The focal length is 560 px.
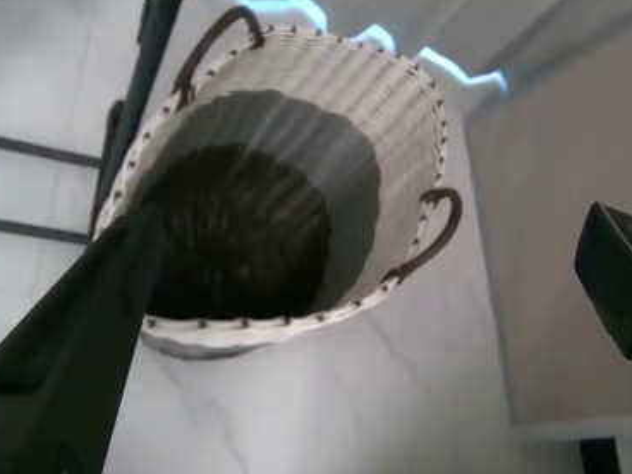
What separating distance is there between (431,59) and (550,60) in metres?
0.307

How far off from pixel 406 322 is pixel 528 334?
11.19 inches

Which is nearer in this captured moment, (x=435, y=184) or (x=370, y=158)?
(x=435, y=184)

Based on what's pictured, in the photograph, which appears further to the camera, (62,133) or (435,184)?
(62,133)

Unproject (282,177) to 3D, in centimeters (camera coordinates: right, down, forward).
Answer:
(-6.1, -10.9, 101.4)

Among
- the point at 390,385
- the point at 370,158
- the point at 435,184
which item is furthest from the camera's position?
the point at 390,385

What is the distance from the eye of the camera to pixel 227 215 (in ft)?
3.422

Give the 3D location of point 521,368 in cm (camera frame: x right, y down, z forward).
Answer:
(45.4, 29.1, 121.4)

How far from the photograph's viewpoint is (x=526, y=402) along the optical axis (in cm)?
118.5

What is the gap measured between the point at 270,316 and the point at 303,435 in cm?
22.3

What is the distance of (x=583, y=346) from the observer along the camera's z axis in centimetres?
110.5

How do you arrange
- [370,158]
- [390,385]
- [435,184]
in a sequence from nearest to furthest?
[435,184] → [370,158] → [390,385]

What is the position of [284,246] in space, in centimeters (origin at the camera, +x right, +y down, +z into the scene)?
(-6.0, 1.7, 103.9)

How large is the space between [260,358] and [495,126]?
87.2 centimetres

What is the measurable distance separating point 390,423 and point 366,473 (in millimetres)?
106

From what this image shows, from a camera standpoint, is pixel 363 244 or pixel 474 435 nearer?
pixel 363 244

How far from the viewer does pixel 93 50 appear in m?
1.065

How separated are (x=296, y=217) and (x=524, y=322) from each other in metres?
0.586

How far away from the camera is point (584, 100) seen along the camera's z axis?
123.6cm

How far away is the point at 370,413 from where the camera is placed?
1.069 metres

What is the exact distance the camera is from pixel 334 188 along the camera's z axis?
3.217 ft

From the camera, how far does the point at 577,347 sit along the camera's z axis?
1115 millimetres

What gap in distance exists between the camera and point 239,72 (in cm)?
72.8
